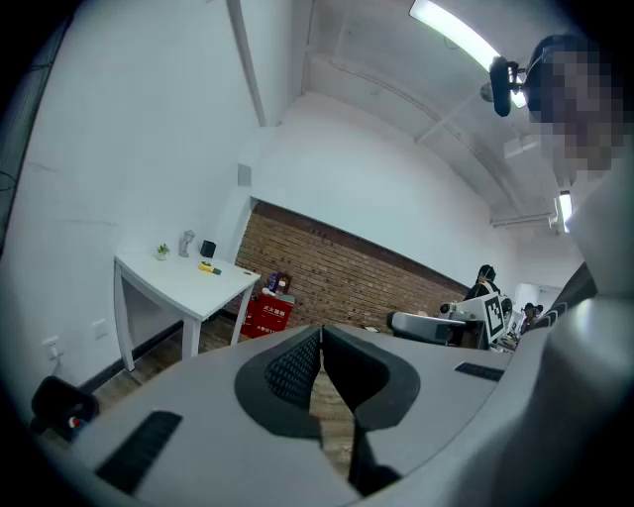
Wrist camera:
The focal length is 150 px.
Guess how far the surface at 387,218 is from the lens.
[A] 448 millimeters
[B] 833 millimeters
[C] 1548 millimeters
C
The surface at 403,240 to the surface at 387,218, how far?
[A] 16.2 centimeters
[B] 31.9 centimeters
B
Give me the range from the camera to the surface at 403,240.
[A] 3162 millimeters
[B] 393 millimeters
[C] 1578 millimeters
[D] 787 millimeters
C
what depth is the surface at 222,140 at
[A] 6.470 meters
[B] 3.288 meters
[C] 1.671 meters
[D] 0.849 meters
D
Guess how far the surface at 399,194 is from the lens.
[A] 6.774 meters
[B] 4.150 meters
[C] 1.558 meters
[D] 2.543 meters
C
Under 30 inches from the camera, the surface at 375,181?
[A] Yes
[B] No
B
